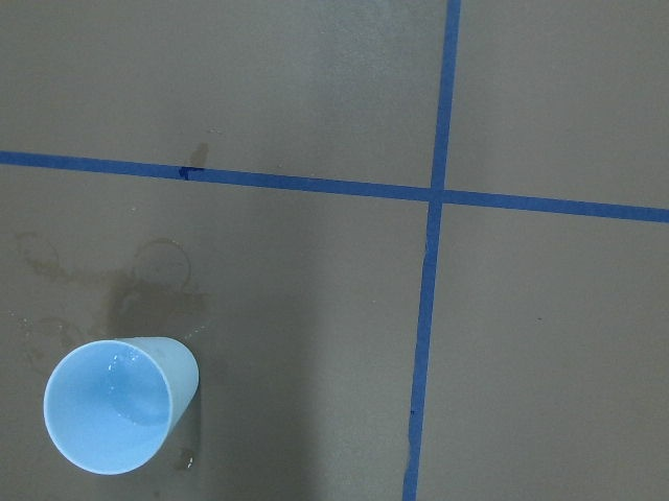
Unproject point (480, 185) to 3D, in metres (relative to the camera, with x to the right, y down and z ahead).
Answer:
(0.107, -0.047, 0.354)

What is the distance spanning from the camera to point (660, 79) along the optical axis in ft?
1.149

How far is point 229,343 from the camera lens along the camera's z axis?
36.0 centimetres

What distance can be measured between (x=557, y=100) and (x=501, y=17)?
0.244 ft

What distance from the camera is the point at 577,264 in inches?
13.87

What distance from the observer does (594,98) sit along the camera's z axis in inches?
13.86

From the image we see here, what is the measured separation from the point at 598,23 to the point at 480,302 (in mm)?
222

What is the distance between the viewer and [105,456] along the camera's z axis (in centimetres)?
29.1

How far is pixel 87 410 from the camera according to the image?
0.312 metres

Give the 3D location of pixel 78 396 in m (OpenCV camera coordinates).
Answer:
(-0.164, 0.095, 0.309)

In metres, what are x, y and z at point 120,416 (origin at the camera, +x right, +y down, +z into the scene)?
(-0.149, 0.118, 0.336)

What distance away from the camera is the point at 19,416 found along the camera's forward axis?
36.5 cm

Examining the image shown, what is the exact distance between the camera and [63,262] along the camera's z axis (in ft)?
1.193

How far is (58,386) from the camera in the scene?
291 millimetres

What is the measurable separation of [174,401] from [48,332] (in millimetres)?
145

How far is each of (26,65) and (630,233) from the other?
46.9 cm

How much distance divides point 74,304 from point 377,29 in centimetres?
30.6

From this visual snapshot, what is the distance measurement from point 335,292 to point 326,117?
130mm
